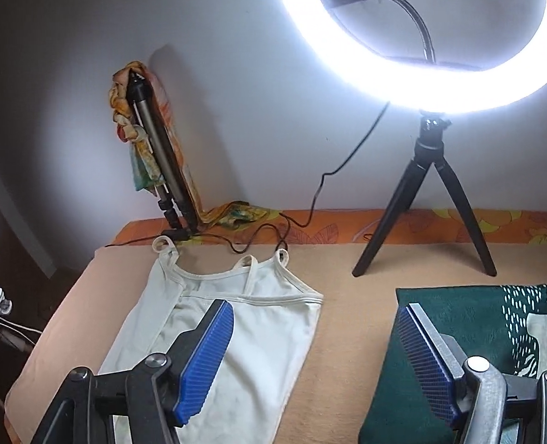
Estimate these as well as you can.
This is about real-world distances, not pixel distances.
The distance of the spot at pixel (321, 228) from the spot at pixel (272, 181) is about 11.6 cm.
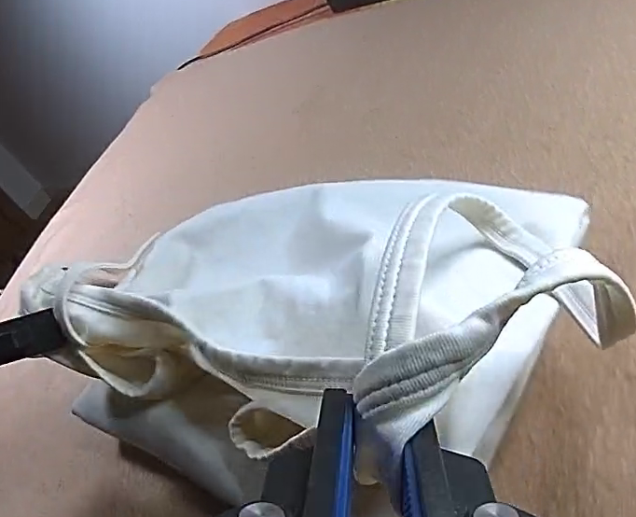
The distance of the spot at pixel (200, 186) from the spot at pixel (615, 516) is about 32.4 cm.
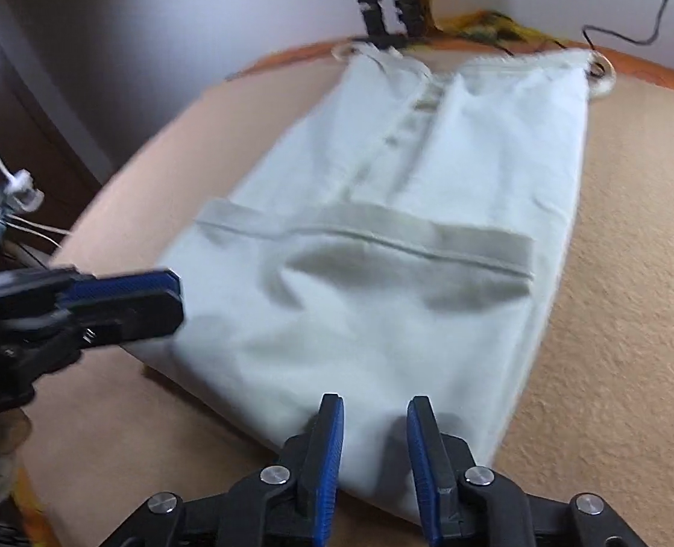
The distance of the spot at pixel (319, 429) from the spot at pixel (440, 50) is about 37.4 cm.
